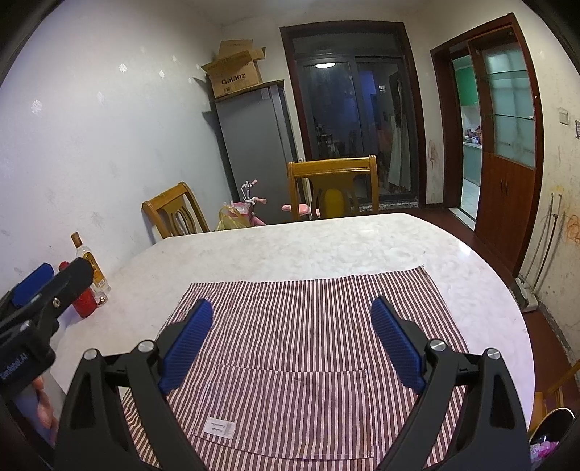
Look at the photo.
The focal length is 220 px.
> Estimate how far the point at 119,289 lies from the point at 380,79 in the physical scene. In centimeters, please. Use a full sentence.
The distance of the point at 380,79 from the point at 119,289 is about 302.0 cm.
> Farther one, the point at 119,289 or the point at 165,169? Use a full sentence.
Of the two, the point at 119,289 and the point at 165,169, the farther is the point at 165,169.
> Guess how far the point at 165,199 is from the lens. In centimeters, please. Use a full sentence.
As far as I can tell, the point at 165,199 is 105.9 cm from the camera.
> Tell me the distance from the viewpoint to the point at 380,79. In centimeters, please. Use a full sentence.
In camera coordinates, the point at 380,79 has a depth of 201.0 cm.
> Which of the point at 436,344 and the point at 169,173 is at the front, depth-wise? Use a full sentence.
The point at 436,344 and the point at 169,173 differ in depth, and the closer of them is the point at 436,344.
